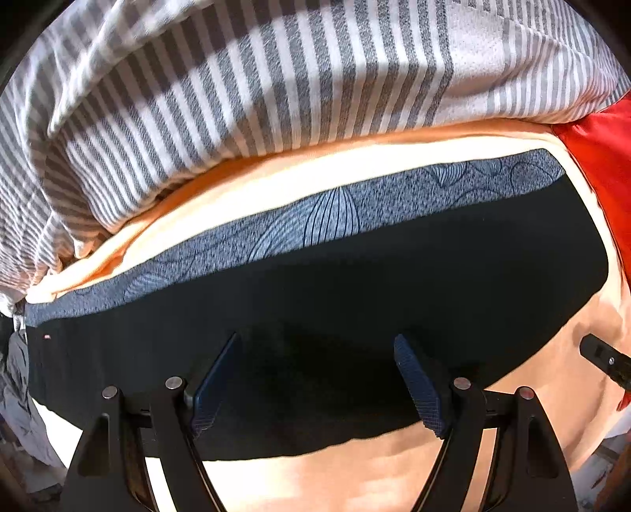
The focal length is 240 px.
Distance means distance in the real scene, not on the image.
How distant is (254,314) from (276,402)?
0.204 feet

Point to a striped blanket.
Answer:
(276,78)

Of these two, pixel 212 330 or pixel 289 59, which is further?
pixel 212 330

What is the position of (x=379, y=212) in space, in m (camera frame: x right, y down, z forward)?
(0.046, -0.039, 0.168)

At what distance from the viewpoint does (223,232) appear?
7.14 inches

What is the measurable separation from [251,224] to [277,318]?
7.5 cm

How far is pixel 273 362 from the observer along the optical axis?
5.84 inches

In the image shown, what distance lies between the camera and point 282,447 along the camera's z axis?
0.13 metres

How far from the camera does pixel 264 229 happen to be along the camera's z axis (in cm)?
17.7

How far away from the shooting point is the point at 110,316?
188 mm

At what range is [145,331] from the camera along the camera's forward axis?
172mm

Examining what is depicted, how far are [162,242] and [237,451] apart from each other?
18.8 cm

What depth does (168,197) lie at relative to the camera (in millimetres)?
190

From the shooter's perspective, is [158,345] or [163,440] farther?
[158,345]

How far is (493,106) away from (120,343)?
42.3 cm

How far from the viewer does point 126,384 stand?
16.8cm

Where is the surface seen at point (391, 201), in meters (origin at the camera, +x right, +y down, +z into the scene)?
(0.056, -0.048, 0.169)

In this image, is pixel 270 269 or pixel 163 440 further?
pixel 270 269
